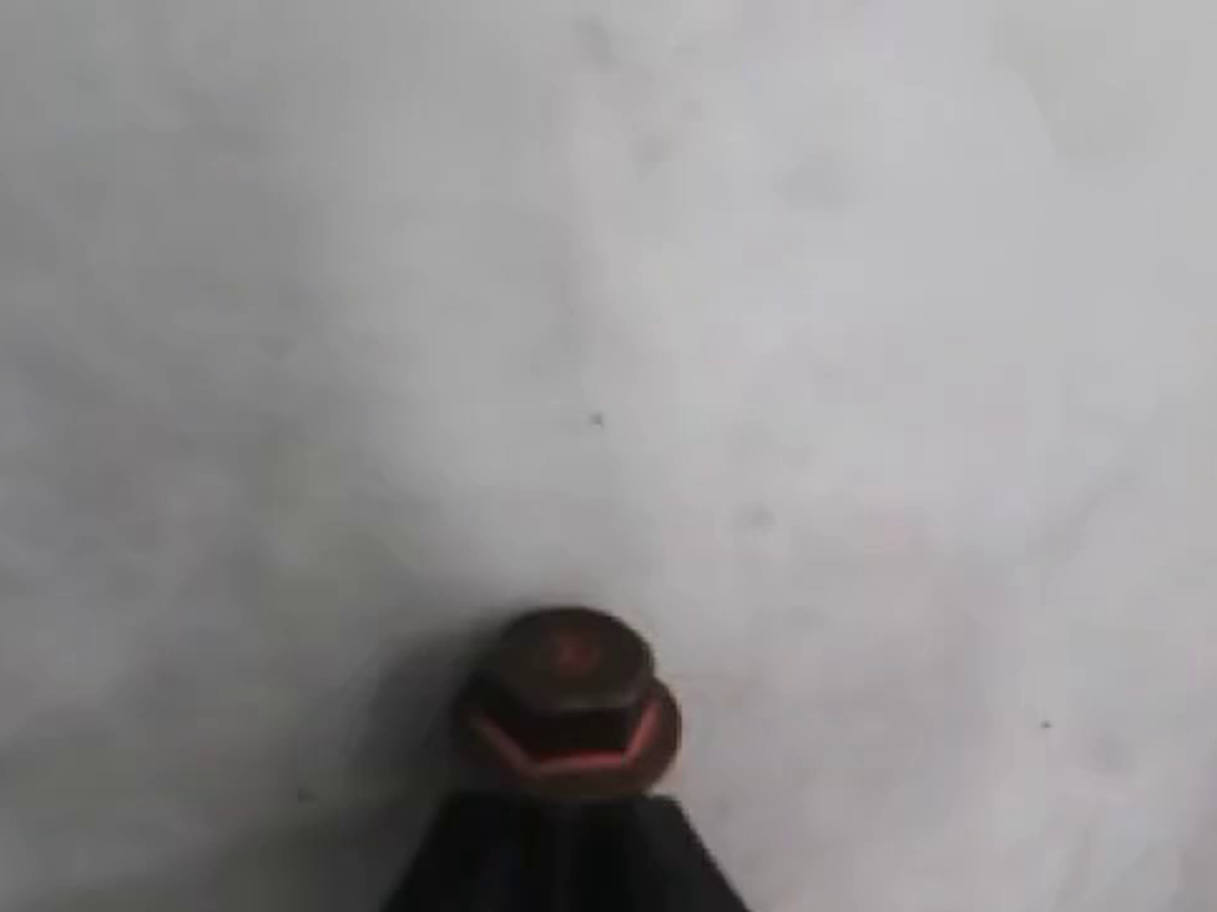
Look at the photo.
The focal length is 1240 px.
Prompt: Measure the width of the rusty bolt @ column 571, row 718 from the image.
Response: Probably around 18 millimetres.

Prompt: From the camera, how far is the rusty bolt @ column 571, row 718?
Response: The camera is 100 millimetres from the rusty bolt @ column 571, row 718.

